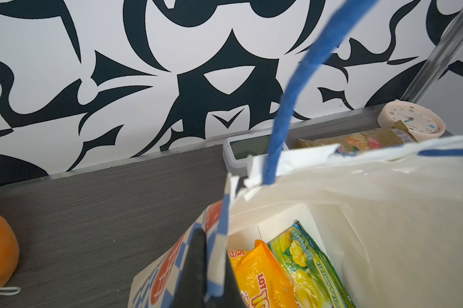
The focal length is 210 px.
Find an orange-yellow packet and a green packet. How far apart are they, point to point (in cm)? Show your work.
Orange-yellow packet: pixel (263, 296), depth ≈ 24.2 cm
Green packet: pixel (323, 298), depth ≈ 24.5 cm
Offset across the image ≈ 7.2 cm
Depth offset = 24.5 - 24.2 = 0.3 cm
Straight-line distance = √(offset across the image² + depth offset²) = √(7.2² + 0.3²) = 7.2 cm
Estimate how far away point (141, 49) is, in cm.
38.9
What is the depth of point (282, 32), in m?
0.446
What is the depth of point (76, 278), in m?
0.333
